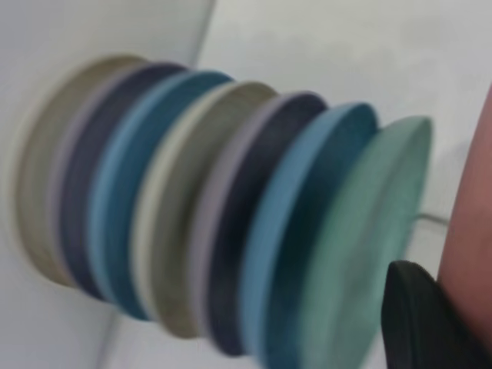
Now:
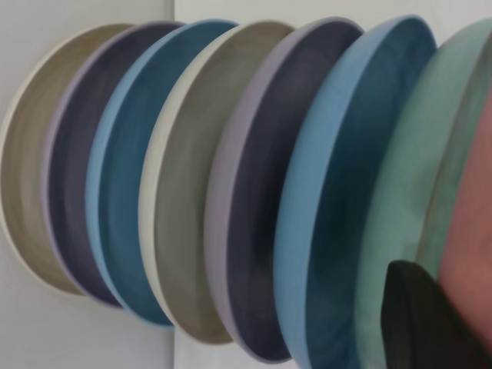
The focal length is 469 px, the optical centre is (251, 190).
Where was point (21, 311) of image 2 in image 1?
out of view
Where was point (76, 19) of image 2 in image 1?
[122, 22]
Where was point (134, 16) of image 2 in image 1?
[169, 35]
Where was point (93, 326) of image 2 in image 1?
[41, 292]
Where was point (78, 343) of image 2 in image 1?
[23, 304]
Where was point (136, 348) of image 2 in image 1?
[70, 325]
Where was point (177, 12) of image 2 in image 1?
[206, 45]
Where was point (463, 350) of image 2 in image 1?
on the gripper
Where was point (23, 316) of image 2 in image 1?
out of view
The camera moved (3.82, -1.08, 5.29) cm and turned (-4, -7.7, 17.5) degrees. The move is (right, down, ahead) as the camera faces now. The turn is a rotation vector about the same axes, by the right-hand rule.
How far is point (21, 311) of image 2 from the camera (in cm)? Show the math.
Match in image 1: out of view, so can't triangulate
Depth by eye ~ 38.3 cm
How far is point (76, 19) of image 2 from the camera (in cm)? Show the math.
Match in image 1: (122, 22)
Lens distortion: small
Corrected for the turn = (122, 22) rotated by (4, 7.7, -17.5) degrees = (136, 28)
Parallax in x = 136 - 76 = 60 px
Pixels from centre = 136 - 251 = -115 px
Depth = (focal length * move right - pixels from centre * move ahead) / parallax = (469 * 3.82 - (-115) * 5.29) / 60 = (1791.58 - (-608.35)) / 60 = 2399.93 / 60 = 40.0 cm
